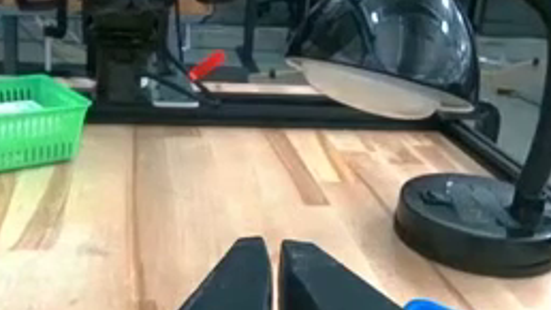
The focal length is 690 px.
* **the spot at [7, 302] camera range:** 16.2 inches
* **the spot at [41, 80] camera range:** 26.5 inches
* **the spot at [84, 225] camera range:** 20.3 inches
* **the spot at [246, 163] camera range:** 26.4 inches
